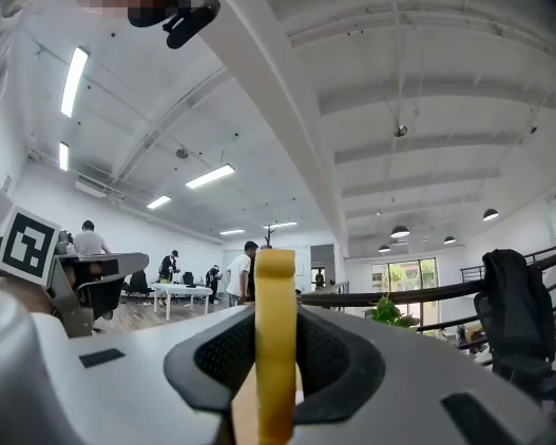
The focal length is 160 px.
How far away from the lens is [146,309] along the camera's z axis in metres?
3.279

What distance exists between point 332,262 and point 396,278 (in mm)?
2864

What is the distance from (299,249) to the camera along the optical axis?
669.9 cm

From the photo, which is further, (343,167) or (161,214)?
(161,214)

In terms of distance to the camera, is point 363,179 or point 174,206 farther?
point 174,206

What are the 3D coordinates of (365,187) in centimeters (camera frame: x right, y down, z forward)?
(279.5, -114.3, 471.9)

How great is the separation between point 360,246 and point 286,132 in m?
7.006

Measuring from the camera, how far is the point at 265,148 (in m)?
3.431

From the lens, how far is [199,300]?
575.6 cm

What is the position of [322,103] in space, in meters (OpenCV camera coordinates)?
(0.756, -2.020, 2.333)

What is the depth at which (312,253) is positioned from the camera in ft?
21.596

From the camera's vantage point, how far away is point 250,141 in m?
3.237

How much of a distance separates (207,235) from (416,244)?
364.21 inches

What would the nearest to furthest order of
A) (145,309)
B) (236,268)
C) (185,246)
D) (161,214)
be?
(236,268), (145,309), (161,214), (185,246)

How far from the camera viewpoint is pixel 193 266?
648.2cm

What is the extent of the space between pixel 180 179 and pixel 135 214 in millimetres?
2536

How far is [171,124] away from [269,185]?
3077mm

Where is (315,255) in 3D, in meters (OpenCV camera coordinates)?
(1.595, 1.386, 6.509)

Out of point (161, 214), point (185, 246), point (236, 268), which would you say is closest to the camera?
point (236, 268)

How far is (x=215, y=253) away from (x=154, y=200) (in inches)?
170.61

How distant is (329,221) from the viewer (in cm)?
307.2

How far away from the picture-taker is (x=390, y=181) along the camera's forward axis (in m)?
4.332

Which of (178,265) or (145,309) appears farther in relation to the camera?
(178,265)
